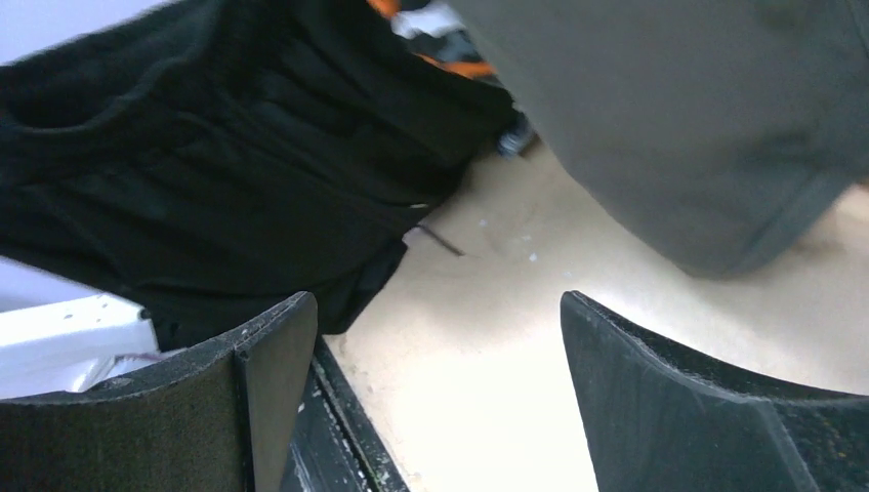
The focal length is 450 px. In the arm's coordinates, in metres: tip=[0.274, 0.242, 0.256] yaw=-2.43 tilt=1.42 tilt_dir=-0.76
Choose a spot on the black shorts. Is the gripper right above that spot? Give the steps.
Black shorts: at (205, 154)
Where the gripper would land: (621, 403)
Error right in the image ≈ -0.172 m
Error up in the image ≈ 0.135 m
Image right, in the arm's axes = (cos(yaw), sin(yaw)) = (cos(-2.43), sin(-2.43)) = (-0.757, -0.653)
Image up, in the arm's axes = (-sin(yaw), cos(yaw)) = (0.653, -0.757)
Move = error right × image right + error up × image up = -0.172 × (-0.757, -0.653) + 0.135 × (0.653, -0.757) = (0.218, 0.010) m
New position = tip + move = (0.274, 0.242) + (0.218, 0.010) = (0.492, 0.252) m
Length of the move = √(0.218² + 0.010²) = 0.218 m
Lined up (within 0.02 m)? 0.218 ≥ 0.02, so no
